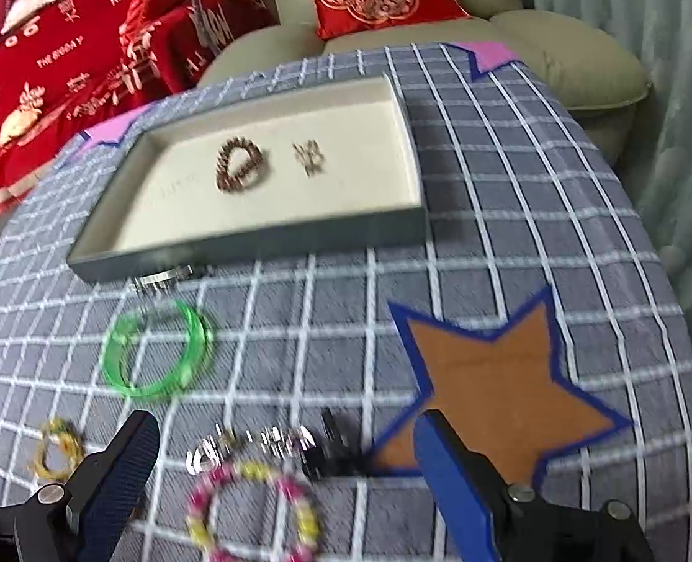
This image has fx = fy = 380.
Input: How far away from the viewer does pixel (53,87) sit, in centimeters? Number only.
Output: 123.4
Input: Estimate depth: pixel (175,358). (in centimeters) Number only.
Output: 22.8
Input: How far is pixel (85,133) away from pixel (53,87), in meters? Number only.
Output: 1.278
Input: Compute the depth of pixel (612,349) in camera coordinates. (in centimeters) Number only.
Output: 18.7
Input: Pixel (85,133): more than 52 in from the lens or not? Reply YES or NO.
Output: NO
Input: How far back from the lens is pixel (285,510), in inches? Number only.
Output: 6.5
